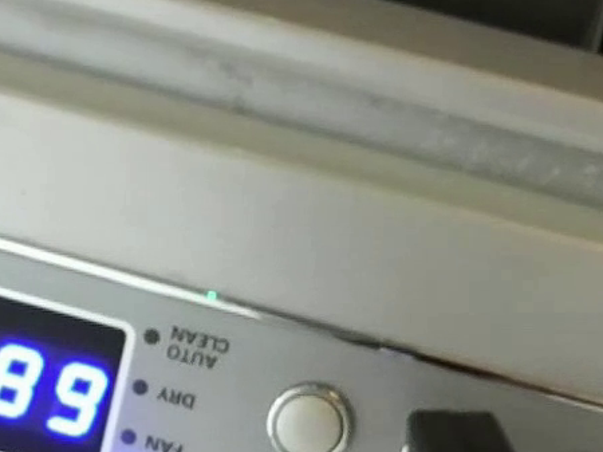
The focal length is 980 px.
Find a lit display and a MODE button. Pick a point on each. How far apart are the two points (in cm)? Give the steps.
Lit display: at (16, 378), depth ≈ 18.7 cm
MODE button: at (307, 423), depth ≈ 18.2 cm
Offset in the image plane ≈ 5.6 cm
Depth offset = 18.7 − 18.2 = 0.5 cm
Distance = √(offset in the image plane² + depth offset²) = √(5.6² + 0.5²) = 5.6 cm
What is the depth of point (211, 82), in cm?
18.7
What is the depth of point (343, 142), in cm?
18.6
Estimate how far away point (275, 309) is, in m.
0.18
